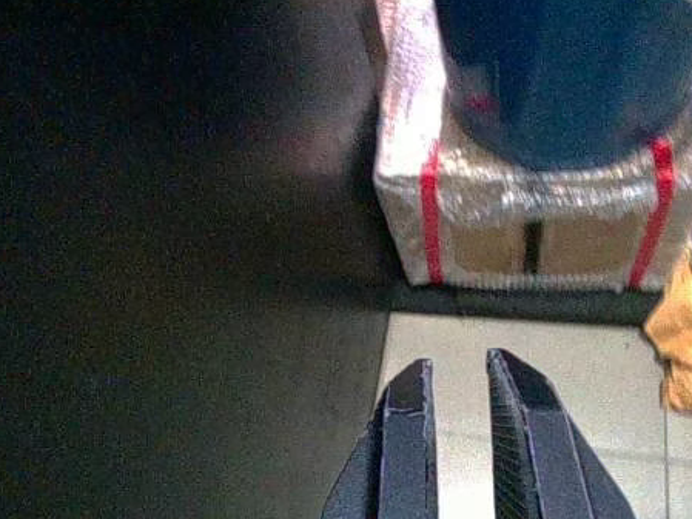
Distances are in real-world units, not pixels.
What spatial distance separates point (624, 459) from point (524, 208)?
0.329 meters

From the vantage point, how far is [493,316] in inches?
31.24

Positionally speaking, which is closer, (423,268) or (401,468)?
(401,468)

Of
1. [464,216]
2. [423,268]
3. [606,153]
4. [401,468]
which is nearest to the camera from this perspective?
[401,468]

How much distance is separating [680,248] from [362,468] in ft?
2.213

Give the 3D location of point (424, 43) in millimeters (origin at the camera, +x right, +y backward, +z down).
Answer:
(84, -684, -230)

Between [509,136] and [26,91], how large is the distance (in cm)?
42.9

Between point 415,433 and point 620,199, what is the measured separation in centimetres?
55.7

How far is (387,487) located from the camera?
77 millimetres

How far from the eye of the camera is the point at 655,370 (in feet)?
2.427

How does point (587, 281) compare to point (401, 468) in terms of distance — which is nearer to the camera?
point (401, 468)

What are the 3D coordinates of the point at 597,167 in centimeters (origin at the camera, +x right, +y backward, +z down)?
(22.9, -57.1, -8.4)

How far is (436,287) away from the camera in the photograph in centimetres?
80.0

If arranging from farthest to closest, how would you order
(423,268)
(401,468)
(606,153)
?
(423,268), (606,153), (401,468)

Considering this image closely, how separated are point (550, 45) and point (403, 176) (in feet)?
0.681

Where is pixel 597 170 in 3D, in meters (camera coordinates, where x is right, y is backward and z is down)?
(0.231, -0.574, -0.082)

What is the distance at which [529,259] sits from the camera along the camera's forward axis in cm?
69.1

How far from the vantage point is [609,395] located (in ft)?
2.413

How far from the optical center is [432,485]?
0.261 ft

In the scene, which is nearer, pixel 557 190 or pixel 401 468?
pixel 401 468

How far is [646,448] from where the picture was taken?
0.700 meters

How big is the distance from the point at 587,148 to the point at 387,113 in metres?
0.206

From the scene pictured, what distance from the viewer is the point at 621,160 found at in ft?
1.871
